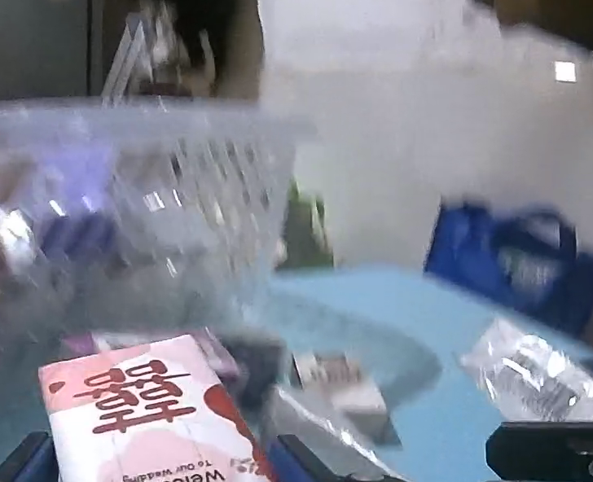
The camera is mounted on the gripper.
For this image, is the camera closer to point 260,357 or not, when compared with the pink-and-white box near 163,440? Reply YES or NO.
NO
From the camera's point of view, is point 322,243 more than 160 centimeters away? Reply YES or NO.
NO
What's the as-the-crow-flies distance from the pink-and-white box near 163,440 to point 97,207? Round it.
14 centimeters
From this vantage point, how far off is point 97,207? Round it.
25 centimeters
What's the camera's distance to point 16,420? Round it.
24 centimeters
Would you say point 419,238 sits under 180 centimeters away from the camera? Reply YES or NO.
YES
